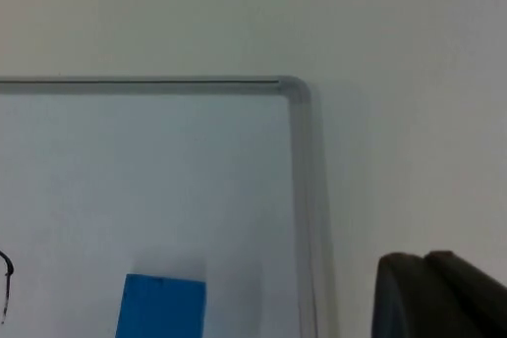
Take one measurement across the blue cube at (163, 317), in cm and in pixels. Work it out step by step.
Real size ~ 4.9 cm
Endpoints: (120, 312), (202, 322)
Apparent size = sqrt((202 - 120)**2 + (322 - 312)**2) = 83 px
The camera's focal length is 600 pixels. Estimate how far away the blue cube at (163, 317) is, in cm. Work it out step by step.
Distance = focal length * real size / apparent size = 600 * 4.9 / 83 = 35.4 cm
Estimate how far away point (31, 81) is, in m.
0.501
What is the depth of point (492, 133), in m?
0.454
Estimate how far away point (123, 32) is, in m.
0.522
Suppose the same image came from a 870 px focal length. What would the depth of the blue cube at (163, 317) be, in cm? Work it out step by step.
Distance = focal length * real size / apparent size = 870 * 4.9 / 83 = 51.4 cm
